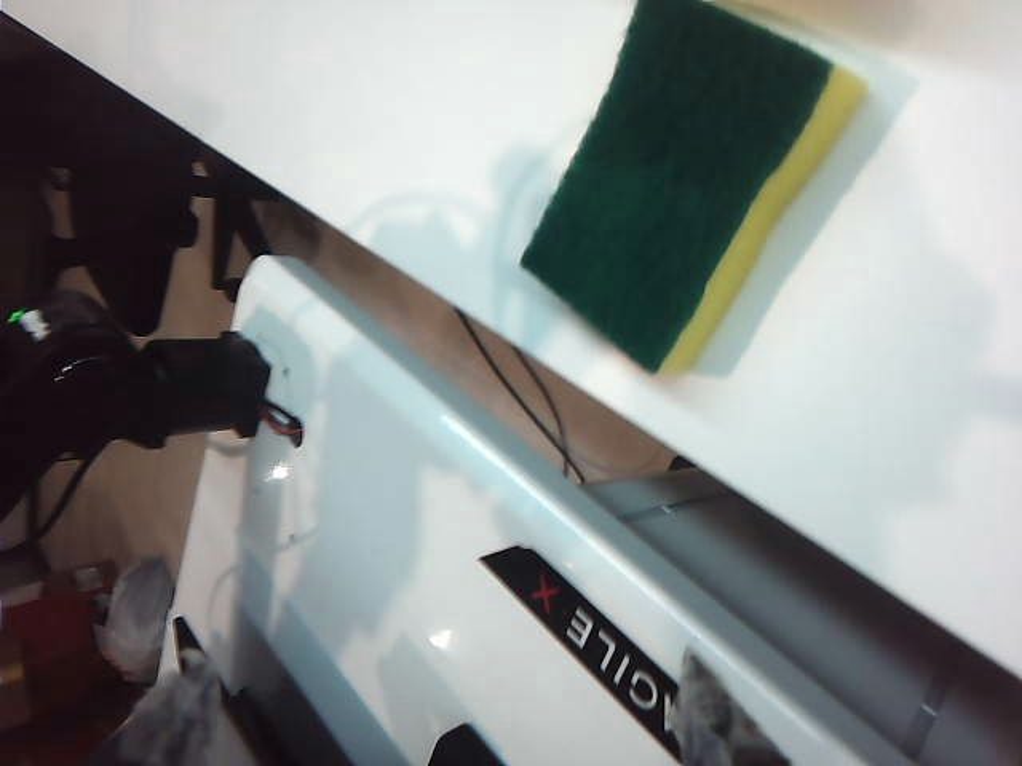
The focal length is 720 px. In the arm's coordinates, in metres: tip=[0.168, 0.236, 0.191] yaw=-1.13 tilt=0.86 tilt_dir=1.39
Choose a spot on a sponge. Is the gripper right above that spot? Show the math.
Sponge: pixel (695, 177)
Spot straight below the gripper: (888, 476)
Gap right in the picture ≈ -0.052 m
Gap up in the picture ≈ 0.087 m
Picture right, in the arm's axes = (cos(yaw), sin(yaw)) = (cos(-1.13), sin(-1.13)) = (0.427, -0.904)
Picture up, in the arm's axes = (-sin(yaw), cos(yaw)) = (0.904, 0.427)
Move = gap right × picture right + gap up × picture up = -0.052 × (0.427, -0.904) + 0.087 × (0.904, 0.427) = (0.056, 0.084) m
New position = tip + move = (0.168, 0.236) + (0.056, 0.084) = (0.224, 0.320) m
Distance to move = √(0.056² + 0.084²) = 0.101 m
Lined up (within 0.02 m)? 0.101 ≥ 0.02, so no
